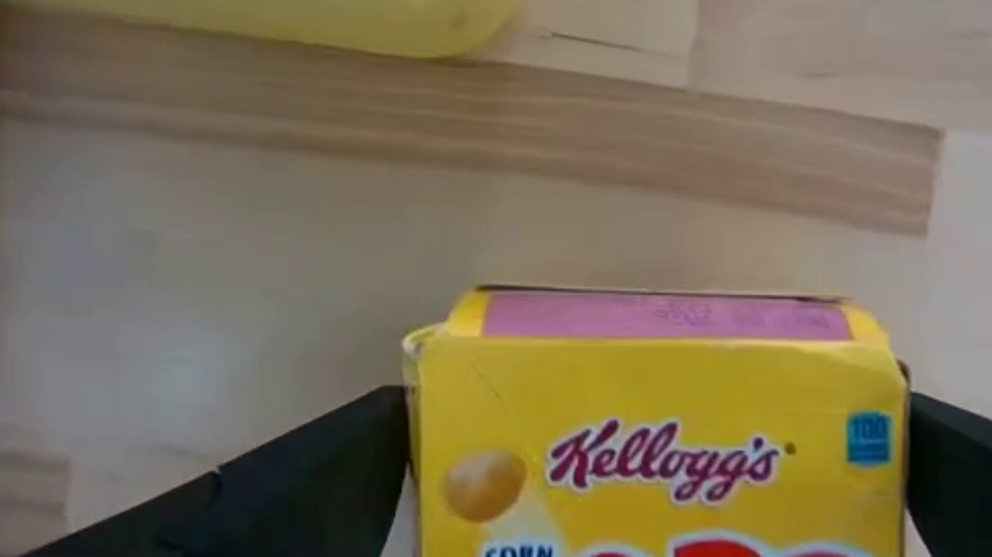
[request] To slide the yellow cereal box at x=658, y=437 toward the centre of the photo, which side of it should I push, right or left?
[reply] Right.
[request] In an unaltered print of this photo, which half, right or left, should you tell a friend to check for the part of the yellow cereal box at x=658, y=437?
[reply] Right.
